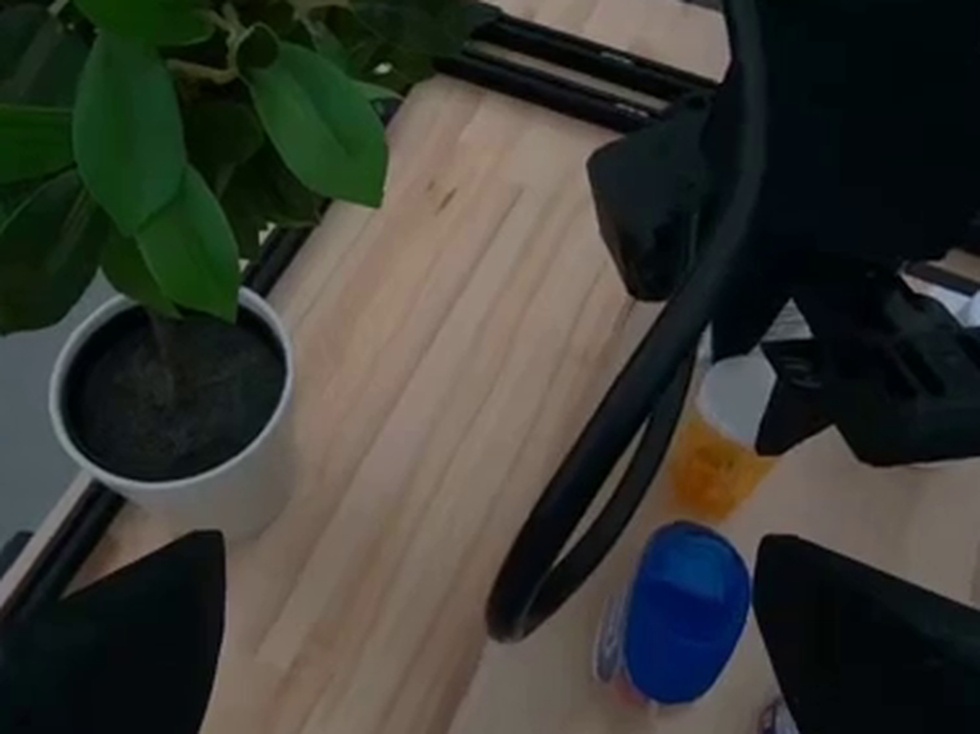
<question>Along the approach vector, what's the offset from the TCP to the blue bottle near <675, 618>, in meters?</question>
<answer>About 0.159 m.</answer>
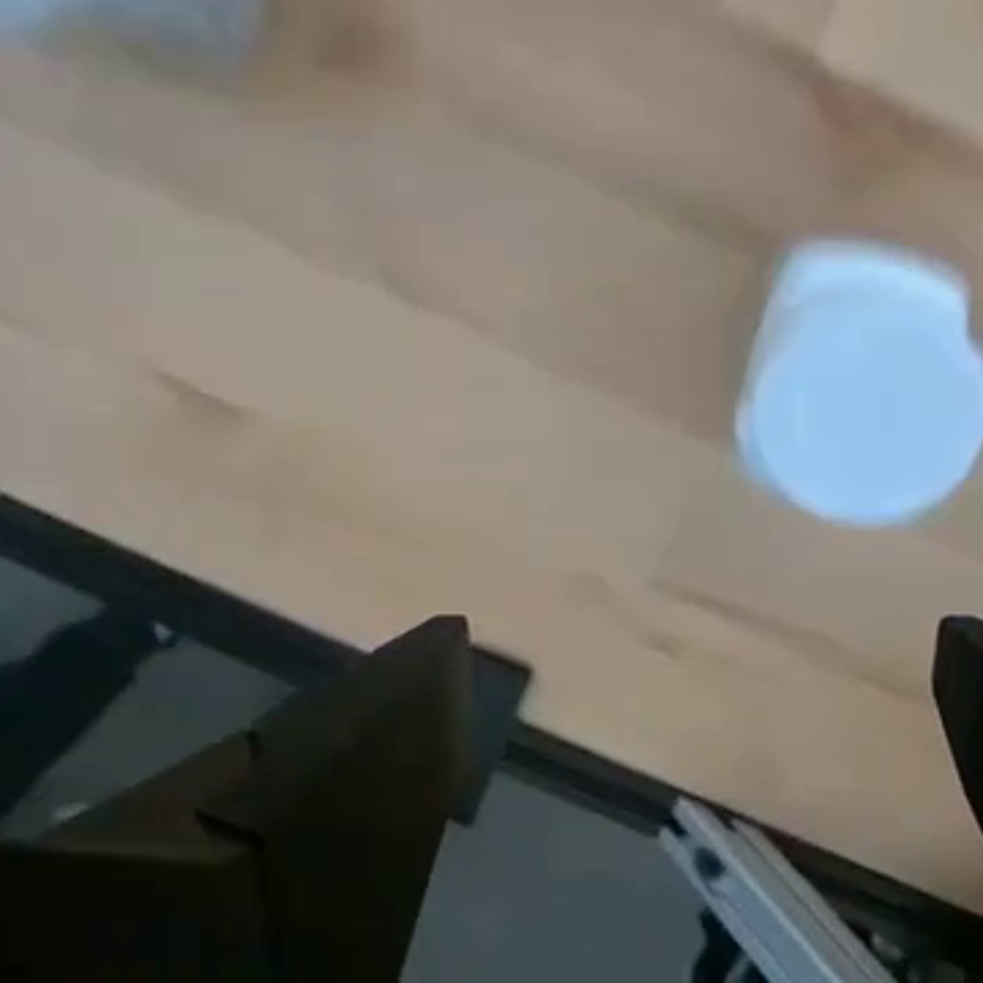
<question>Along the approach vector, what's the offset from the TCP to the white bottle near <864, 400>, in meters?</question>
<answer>About 0.044 m.</answer>
